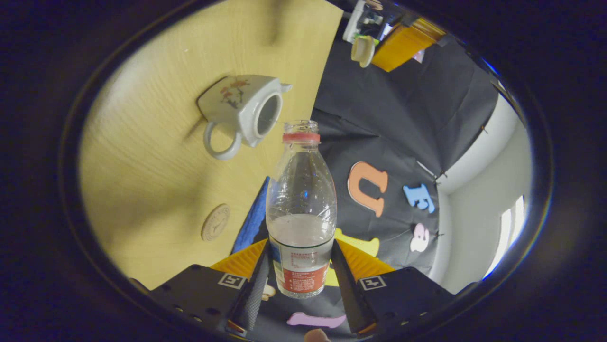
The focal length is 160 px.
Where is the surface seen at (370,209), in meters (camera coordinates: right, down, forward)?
(0.322, 0.194, 0.675)

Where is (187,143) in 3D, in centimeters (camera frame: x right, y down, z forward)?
(-9.5, -2.8, 9.3)

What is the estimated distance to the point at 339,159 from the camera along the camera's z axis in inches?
29.45

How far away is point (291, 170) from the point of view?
0.11m

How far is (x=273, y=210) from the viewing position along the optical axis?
10.8cm

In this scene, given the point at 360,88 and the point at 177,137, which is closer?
the point at 177,137

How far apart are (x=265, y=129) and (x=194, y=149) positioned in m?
0.07

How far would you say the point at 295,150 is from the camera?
109 millimetres

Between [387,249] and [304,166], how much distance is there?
0.78 m

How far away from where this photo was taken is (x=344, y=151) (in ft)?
2.58

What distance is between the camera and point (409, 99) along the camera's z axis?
29.17 inches

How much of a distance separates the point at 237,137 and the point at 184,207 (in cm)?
11.2

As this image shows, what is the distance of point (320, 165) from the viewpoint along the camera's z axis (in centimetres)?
11.2

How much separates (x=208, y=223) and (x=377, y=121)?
0.95 meters

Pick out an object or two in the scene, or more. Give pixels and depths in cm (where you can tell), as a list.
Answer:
- round coaster (216, 222)
- cream lid (363, 51)
- teapot (237, 107): 7.1 cm
- clear water bottle (301, 209)

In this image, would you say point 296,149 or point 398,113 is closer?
point 296,149

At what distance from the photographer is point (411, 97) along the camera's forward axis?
0.74m

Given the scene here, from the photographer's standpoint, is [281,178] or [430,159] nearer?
[281,178]
